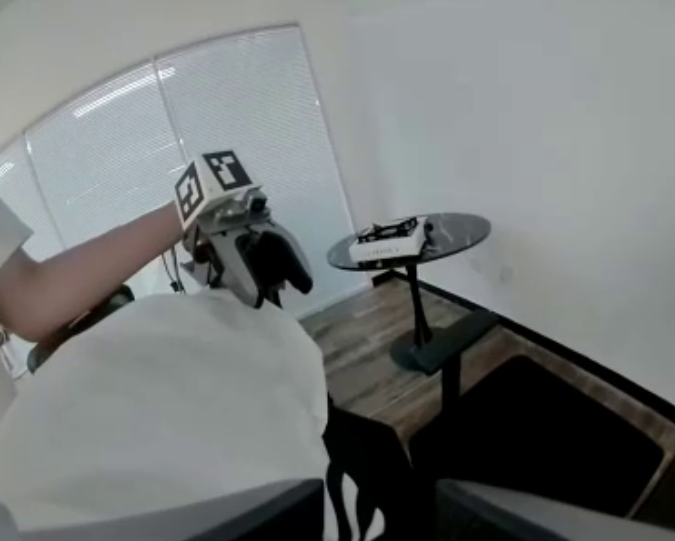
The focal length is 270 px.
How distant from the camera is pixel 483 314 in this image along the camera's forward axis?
670 mm

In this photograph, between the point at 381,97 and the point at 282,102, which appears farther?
the point at 282,102

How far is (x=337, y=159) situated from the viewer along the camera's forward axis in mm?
2400

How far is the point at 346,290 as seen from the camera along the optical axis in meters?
2.67

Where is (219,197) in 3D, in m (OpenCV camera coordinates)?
(-0.131, -0.084, 0.307)

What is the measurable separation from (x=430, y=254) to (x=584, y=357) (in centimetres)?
101.3

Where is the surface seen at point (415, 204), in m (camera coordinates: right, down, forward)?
(0.568, -0.501, 2.033)

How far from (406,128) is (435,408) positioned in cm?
177.0

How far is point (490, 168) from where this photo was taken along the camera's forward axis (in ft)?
4.33

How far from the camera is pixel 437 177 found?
5.624ft

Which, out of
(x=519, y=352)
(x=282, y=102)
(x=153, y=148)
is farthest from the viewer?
(x=282, y=102)

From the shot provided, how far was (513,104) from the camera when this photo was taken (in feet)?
3.49

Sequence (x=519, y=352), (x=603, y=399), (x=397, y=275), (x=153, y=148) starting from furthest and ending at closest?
(x=397, y=275)
(x=153, y=148)
(x=519, y=352)
(x=603, y=399)

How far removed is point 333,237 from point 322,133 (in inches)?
34.93

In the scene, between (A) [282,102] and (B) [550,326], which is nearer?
(B) [550,326]

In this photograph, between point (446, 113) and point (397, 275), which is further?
point (397, 275)

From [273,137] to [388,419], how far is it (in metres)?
2.21

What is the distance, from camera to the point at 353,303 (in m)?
2.52

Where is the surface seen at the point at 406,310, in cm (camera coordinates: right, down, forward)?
(55.0, 30.8, 213.0)

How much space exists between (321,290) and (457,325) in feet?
6.40

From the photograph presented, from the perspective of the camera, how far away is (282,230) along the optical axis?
37.8cm

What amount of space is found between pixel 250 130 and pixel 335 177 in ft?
2.59

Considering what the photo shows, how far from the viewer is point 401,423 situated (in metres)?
1.16
